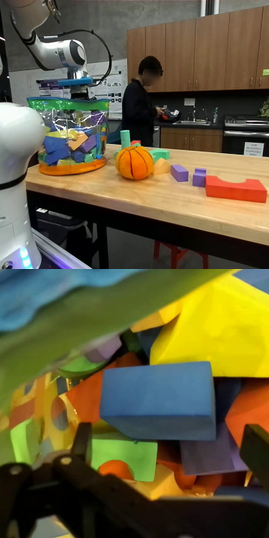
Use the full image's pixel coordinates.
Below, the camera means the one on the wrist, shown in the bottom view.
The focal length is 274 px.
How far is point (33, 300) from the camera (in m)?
0.063
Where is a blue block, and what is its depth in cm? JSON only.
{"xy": [157, 390], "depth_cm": 18.4}
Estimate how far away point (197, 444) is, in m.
0.256
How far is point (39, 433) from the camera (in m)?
0.228
